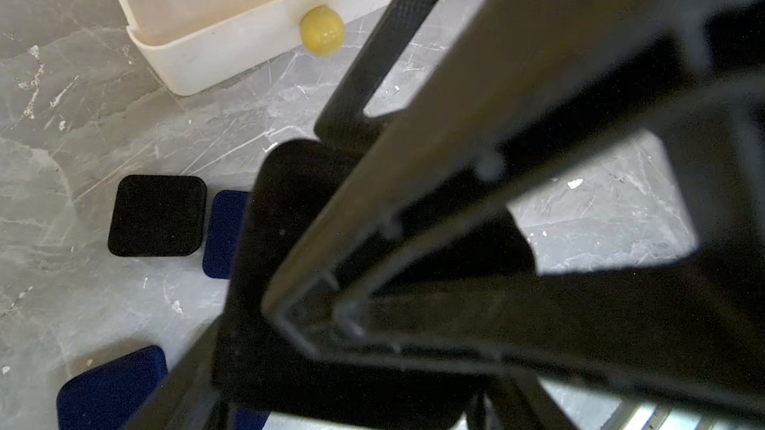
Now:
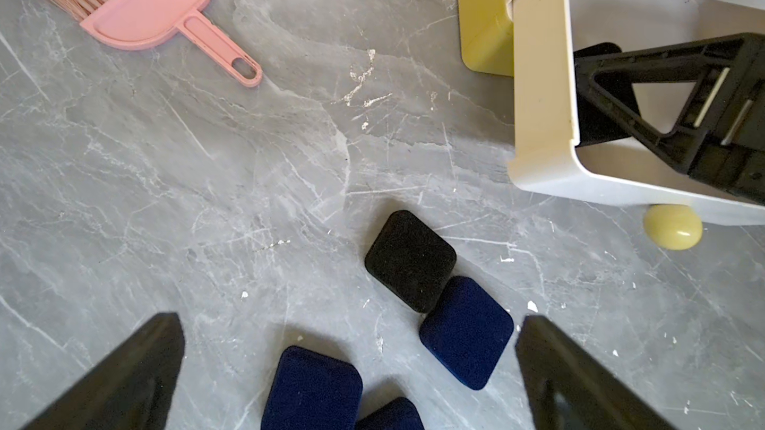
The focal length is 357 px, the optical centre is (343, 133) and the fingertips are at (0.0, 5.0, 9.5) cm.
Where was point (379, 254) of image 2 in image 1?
[113, 236]
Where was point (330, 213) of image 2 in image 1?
[64, 231]
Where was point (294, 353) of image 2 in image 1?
[70, 386]
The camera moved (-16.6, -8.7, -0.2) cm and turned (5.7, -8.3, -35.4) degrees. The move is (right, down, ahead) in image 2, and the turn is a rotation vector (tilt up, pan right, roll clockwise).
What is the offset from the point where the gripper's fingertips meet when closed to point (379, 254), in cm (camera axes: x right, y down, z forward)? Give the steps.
Same point in image 1: (113, 236)
Lens distortion: small
Corrected for the turn = (113, 236) rotated by (-5.7, 8.3, 35.4) degrees = (150, 134)
Disparity in x = 150 − 379 = -229 px
Pixels from centre = 150 − 343 = -193 px
Depth = (focal length × move right − pixels from centre × move ahead) ÷ disparity = (357 × (-16.6) − (-193) × (-0.2)) ÷ (-229) = (-5926.2 − 38.6) ÷ (-229) = -5964.8 ÷ (-229) = 26.0 cm
Right of the camera ≈ 2.6 cm
Down from the camera ≈ 8.3 cm
From the fingertips = (right, down, depth) − fingertips = (2.6, 8.3, 26.0) − (0.0, 5.0, 9.5) = (2.6, 3.3, 16.5) cm
Would the fingertips close on that exact spot? no
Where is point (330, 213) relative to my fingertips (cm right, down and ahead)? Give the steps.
Same point in image 1: (64, 231)
Lens distortion: small
Corrected for the turn = (64, 231) rotated by (-5.7, 8.3, 35.4) degrees = (121, 105)
Disparity in x = 121 − 330 = -209 px
Pixels from centre = 121 − 343 = -222 px
Depth = (focal length × move right − pixels from centre × move ahead) ÷ disparity = (357 × (-16.6) − (-222) × (-0.2)) ÷ (-209) = (-5926.2 − 44.4) ÷ (-209) = -5970.6 ÷ (-209) = 28.6 cm
Right of the camera ≈ -1.1 cm
Down from the camera ≈ 6.0 cm
From the fingertips = (right, down, depth) − fingertips = (-1.1, 6.0, 28.6) − (0.0, 5.0, 9.5) = (-1.1, 1.0, 19.1) cm
Would the fingertips close on that exact spot? no
